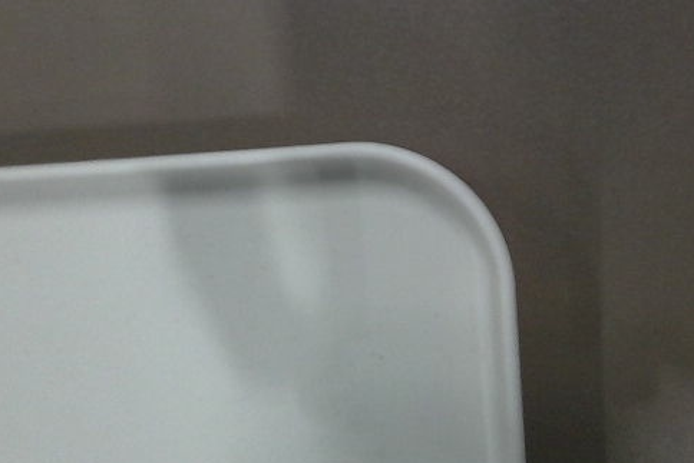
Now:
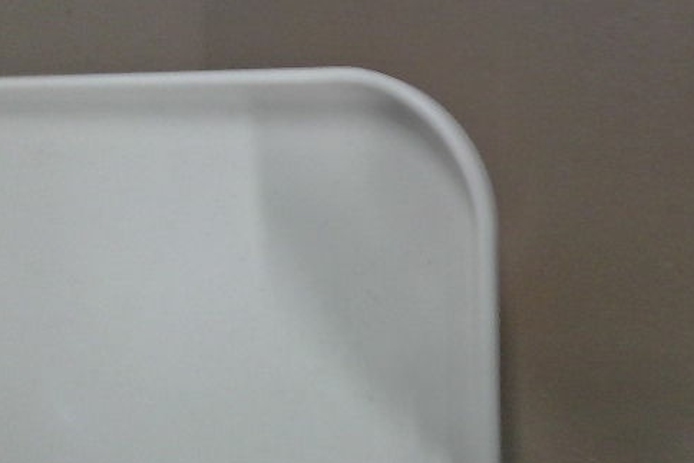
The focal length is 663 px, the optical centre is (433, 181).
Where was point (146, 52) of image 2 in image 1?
out of view
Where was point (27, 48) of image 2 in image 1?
out of view
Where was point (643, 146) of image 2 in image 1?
out of view
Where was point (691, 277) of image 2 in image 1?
out of view
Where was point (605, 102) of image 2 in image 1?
out of view
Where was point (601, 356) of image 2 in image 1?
out of view
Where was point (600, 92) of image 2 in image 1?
out of view
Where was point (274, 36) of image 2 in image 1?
out of view
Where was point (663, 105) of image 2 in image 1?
out of view
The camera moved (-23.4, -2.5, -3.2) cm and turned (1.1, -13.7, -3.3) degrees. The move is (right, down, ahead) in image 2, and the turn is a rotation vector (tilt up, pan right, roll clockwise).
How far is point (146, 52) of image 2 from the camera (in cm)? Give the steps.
In image 1: out of view, so can't triangulate
Depth ≈ 33.4 cm
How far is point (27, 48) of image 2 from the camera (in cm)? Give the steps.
In image 1: out of view, so can't triangulate
Depth ≈ 36.5 cm
